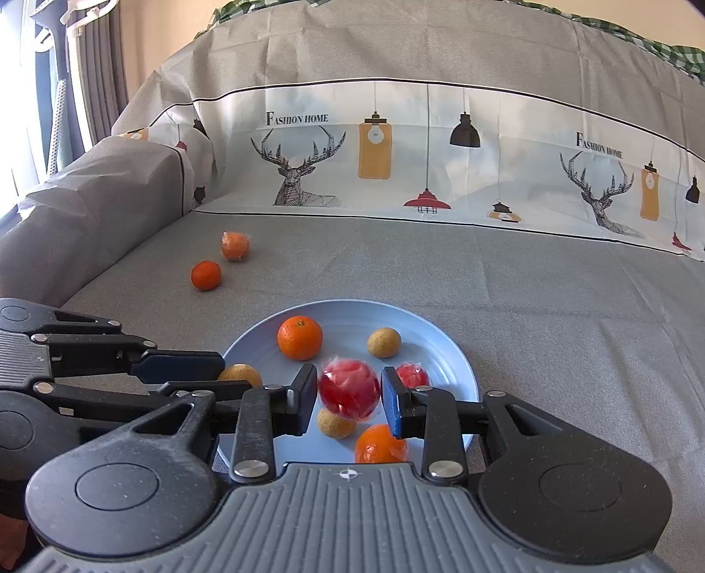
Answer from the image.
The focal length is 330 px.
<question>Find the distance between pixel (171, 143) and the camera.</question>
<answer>510 mm</answer>
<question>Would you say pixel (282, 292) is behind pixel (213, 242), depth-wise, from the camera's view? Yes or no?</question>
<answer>no</answer>
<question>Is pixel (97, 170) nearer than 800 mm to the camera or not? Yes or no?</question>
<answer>yes</answer>
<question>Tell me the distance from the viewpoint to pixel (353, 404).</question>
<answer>133 mm</answer>
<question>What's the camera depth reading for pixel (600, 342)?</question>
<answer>276 mm</answer>
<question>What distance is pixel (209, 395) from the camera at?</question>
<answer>91 mm</answer>
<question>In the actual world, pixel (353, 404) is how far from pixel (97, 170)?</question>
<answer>517 mm</answer>
